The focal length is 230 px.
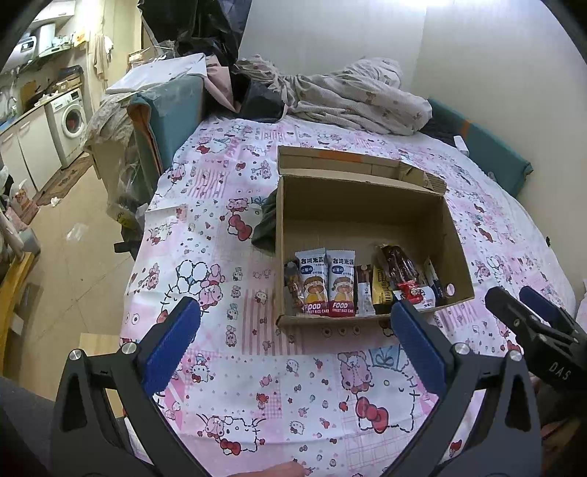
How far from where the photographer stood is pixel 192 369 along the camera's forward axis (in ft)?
0.734

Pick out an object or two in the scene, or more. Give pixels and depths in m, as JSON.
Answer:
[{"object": "dark brown wrapped snack", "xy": [398, 266], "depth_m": 0.320}, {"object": "dark cloth", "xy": [266, 224], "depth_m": 0.375}, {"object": "slim dark packet", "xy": [292, 288], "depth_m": 0.293}, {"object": "open cardboard box", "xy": [361, 206], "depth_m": 0.353}, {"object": "pink cartoon-print bed sheet", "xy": [206, 228], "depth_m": 0.390}, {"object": "red-and-white packet", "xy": [413, 292], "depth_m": 0.269}]

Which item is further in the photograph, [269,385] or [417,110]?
[417,110]

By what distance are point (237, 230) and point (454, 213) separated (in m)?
0.570

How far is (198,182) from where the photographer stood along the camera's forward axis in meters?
0.494

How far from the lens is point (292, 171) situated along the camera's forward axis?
11.87 inches

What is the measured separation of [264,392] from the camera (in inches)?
8.72

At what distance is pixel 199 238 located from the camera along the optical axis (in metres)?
0.377

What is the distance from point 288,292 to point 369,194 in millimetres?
188

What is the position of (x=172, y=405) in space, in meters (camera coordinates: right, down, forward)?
(-0.147, 0.204, 0.183)

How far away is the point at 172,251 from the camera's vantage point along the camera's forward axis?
349mm

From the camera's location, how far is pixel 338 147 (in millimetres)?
706

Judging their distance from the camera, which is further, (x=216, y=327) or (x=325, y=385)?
(x=216, y=327)

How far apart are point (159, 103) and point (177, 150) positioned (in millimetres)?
180

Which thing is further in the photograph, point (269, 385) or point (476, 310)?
point (476, 310)

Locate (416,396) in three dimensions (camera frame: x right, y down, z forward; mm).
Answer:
(169, 224, 220)

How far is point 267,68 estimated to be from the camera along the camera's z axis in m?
0.894

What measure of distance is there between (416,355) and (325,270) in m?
0.237
